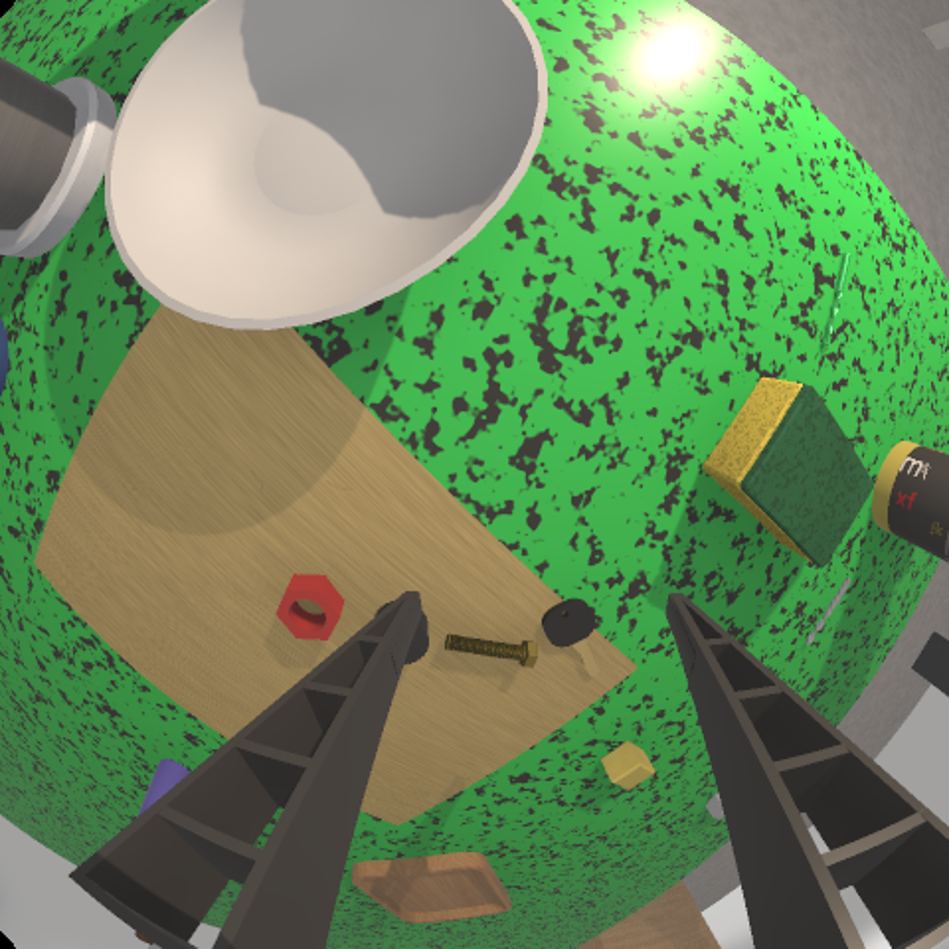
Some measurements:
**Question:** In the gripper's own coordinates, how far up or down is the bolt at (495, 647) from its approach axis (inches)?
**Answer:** 2.3 inches down

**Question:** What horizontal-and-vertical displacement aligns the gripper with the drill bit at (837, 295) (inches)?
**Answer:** 6.4 inches to the right; 4.4 inches up

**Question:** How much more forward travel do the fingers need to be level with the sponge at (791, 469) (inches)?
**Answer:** about 2.2 inches

